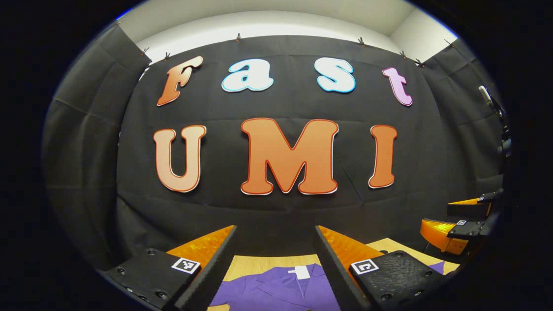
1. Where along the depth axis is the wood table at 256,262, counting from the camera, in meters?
0.583
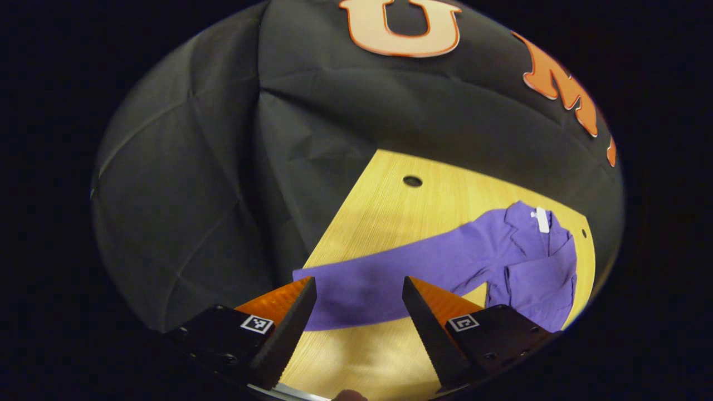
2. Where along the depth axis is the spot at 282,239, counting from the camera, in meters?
0.744
